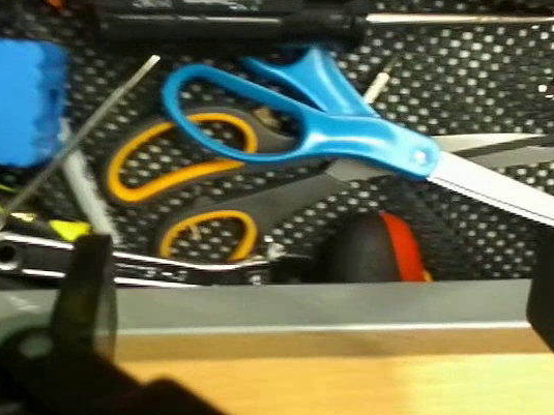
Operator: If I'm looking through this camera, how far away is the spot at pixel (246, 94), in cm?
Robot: About 32.3 cm.
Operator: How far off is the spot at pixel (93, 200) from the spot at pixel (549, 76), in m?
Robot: About 0.206 m.
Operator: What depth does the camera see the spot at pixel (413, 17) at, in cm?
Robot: About 32.9 cm.
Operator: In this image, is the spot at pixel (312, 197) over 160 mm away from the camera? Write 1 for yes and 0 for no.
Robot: 1
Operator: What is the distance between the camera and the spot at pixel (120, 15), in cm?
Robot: About 29.0 cm.
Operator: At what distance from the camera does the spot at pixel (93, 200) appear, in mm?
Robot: About 327 mm.
